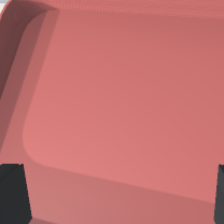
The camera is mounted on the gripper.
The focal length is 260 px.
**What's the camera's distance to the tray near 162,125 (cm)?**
20.8 centimetres

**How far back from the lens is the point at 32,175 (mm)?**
229 millimetres

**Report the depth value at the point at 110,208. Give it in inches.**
7.9 inches

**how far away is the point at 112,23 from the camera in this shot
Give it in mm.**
250 millimetres

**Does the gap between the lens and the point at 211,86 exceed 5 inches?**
yes

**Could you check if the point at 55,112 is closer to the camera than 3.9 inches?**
no

